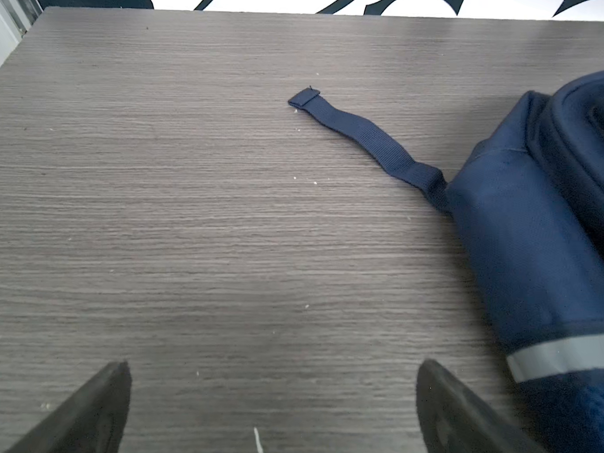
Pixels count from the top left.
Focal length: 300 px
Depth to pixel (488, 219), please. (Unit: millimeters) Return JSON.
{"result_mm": 167}
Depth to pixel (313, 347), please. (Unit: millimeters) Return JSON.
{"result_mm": 159}
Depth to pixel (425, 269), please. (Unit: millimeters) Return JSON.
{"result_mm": 189}
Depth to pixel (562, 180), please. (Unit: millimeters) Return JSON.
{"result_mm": 165}
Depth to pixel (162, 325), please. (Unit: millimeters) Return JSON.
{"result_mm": 153}
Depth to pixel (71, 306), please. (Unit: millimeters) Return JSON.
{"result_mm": 152}
